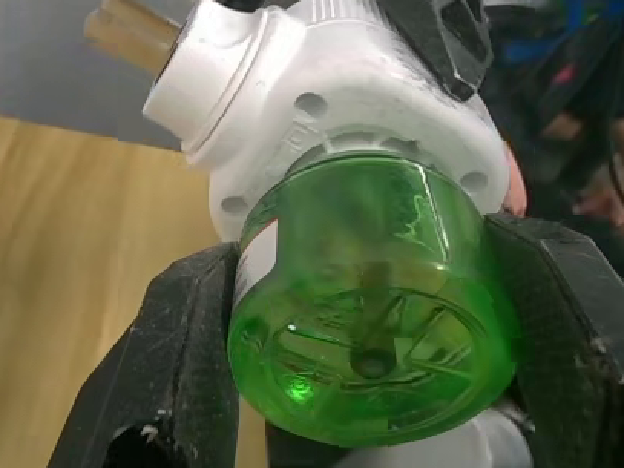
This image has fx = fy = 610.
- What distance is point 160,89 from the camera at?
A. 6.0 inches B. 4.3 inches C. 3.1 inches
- B.
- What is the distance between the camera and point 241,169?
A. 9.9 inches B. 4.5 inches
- B.
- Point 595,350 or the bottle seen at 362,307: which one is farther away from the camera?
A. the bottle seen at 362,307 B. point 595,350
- A.
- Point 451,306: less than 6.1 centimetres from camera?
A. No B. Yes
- A.
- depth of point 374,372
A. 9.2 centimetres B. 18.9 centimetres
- A.
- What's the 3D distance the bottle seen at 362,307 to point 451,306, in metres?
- 0.012 metres.
